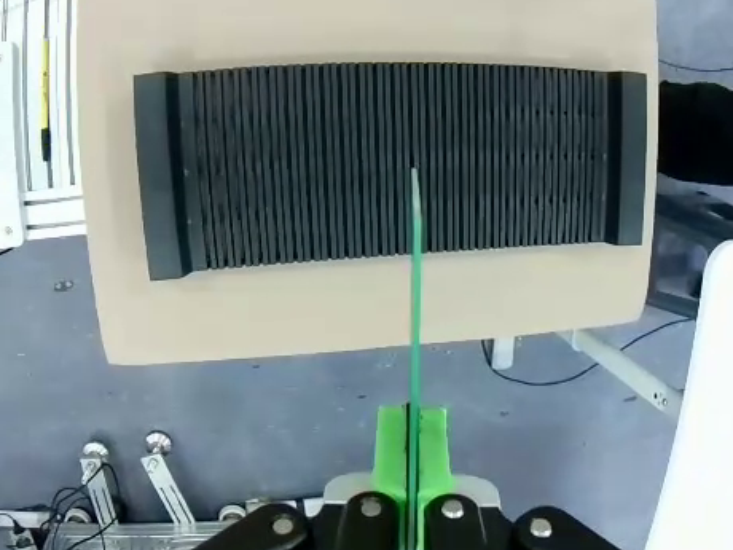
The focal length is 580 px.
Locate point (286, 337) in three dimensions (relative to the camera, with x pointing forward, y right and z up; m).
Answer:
(0.559, -0.080, -0.061)

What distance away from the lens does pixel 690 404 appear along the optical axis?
26.77 inches

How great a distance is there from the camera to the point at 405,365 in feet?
5.31

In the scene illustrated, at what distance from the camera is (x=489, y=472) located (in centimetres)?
177.1

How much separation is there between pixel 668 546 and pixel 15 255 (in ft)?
5.39

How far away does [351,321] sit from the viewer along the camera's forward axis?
1.855ft

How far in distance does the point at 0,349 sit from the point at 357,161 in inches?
55.94

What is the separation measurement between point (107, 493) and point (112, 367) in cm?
37.2

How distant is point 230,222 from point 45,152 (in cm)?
29.6

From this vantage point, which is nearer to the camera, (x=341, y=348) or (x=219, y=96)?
(x=219, y=96)

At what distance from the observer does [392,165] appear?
0.51 m

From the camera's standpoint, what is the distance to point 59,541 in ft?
4.44

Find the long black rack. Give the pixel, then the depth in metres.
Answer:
[257, 168], 0.493 metres

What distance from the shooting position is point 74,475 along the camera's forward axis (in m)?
1.53

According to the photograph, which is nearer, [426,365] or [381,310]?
[381,310]

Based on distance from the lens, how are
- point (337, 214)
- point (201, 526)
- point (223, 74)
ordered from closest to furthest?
point (223, 74) → point (337, 214) → point (201, 526)

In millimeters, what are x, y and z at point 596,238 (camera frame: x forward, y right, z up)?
(560, 239, 39)

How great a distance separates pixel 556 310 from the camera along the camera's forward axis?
600 mm
